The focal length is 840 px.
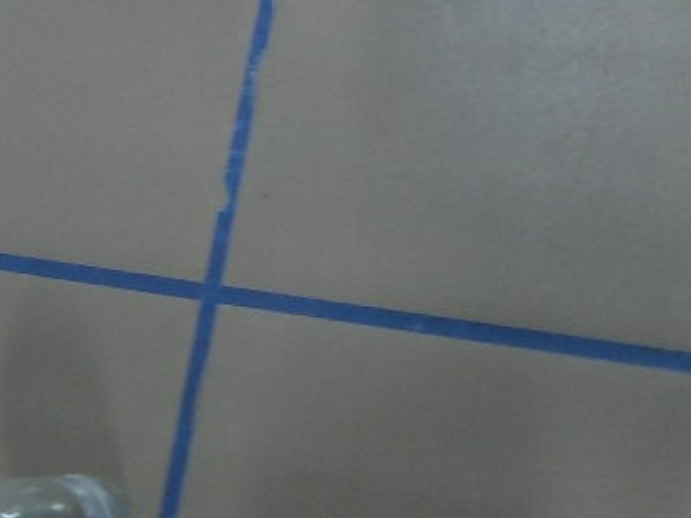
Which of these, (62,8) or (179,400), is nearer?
(179,400)

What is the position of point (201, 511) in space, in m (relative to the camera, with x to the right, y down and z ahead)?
(-0.073, 0.128, 0.431)

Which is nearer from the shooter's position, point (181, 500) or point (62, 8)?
point (181, 500)

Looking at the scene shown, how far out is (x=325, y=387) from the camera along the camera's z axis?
434mm

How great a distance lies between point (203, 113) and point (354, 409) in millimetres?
185

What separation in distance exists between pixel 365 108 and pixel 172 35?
12.5cm

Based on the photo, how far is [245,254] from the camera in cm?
45.4

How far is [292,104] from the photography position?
1.530 ft

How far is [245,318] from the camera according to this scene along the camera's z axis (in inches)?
17.60

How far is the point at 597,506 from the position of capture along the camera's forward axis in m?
0.405

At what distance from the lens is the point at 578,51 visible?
44.7cm

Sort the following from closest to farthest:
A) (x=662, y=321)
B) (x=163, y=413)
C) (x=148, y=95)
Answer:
(x=662, y=321) → (x=163, y=413) → (x=148, y=95)

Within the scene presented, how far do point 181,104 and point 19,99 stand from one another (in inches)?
4.03

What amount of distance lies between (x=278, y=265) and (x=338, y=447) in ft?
0.326

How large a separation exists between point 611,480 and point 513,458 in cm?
4.6

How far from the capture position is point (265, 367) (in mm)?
440

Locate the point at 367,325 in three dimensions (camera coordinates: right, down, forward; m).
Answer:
(0.011, 0.034, 0.436)

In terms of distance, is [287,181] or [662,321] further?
[287,181]

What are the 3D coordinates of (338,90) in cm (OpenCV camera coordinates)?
(-0.4, -9.3, 46.4)

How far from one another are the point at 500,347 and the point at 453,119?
0.123 meters

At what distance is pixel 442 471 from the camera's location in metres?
0.418

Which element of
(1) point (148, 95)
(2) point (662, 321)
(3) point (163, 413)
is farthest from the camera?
(1) point (148, 95)

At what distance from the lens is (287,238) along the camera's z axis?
1.483 ft
